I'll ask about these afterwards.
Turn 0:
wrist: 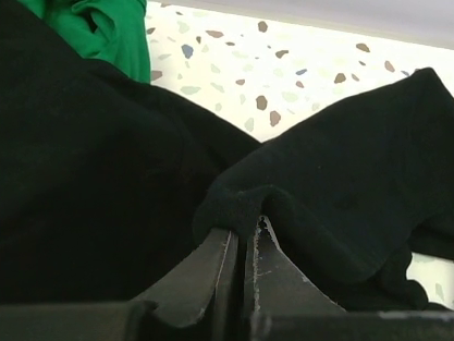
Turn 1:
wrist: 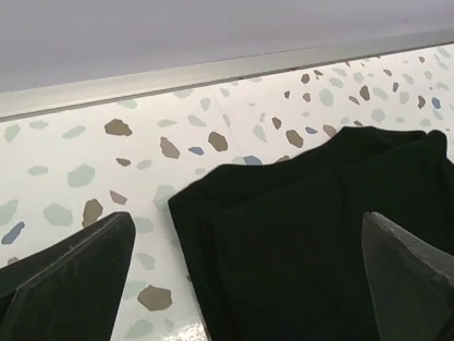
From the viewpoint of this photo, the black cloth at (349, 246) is 32 cm away.
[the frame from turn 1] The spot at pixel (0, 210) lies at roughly 28 cm from the camera.
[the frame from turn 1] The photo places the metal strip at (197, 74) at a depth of 37 cm.
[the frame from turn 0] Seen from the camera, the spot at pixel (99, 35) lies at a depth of 34 cm.
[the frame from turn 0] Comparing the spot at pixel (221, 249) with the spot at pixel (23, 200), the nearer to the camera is the spot at pixel (221, 249).
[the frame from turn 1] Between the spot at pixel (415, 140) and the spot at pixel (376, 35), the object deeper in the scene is the spot at pixel (376, 35).
